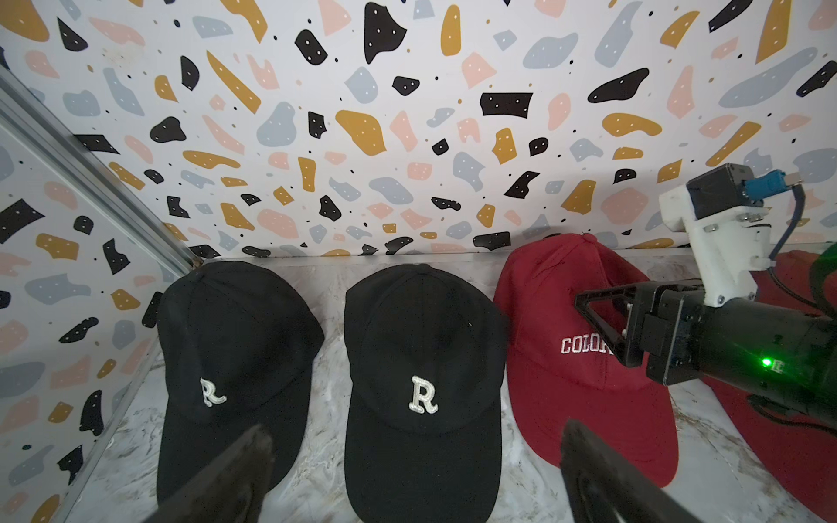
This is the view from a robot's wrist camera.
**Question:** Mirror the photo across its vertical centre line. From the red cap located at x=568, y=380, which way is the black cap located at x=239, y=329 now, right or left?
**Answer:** right

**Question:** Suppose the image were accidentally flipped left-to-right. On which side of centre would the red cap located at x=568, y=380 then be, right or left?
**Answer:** left

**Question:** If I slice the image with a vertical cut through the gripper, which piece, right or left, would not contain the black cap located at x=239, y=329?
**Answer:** right

